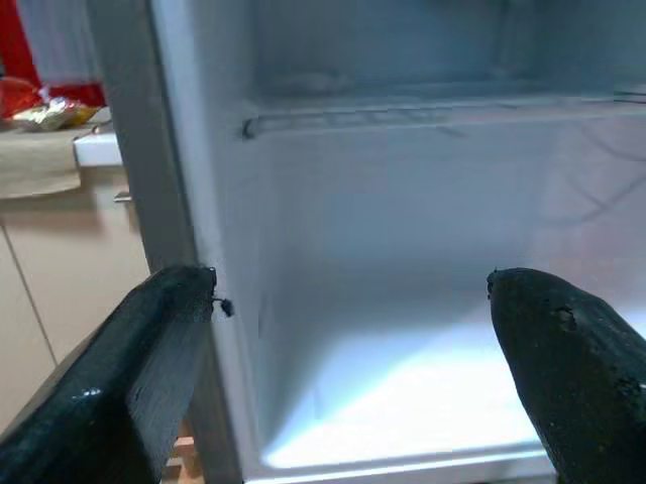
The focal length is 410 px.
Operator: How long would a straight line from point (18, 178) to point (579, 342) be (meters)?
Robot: 0.684 m or so.
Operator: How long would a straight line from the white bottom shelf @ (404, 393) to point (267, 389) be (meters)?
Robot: 0.095 m or so.
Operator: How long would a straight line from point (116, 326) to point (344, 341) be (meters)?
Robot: 0.286 m or so.
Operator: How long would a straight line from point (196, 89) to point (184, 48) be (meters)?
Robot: 0.015 m or so.
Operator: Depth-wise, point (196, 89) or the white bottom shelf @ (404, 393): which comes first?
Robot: Closer: point (196, 89)
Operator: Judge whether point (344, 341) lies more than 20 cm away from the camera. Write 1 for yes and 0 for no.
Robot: 1
